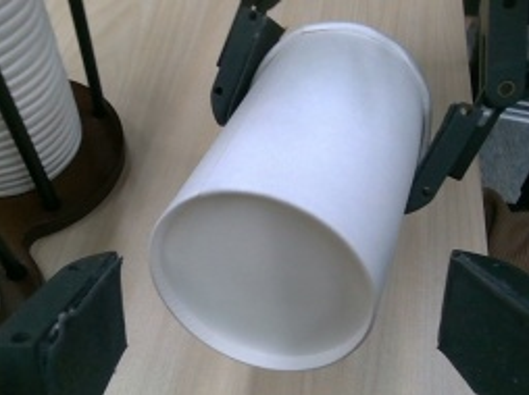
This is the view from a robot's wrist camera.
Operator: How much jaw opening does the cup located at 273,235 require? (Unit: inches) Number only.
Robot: 2
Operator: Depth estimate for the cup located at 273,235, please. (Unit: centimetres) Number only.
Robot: 9
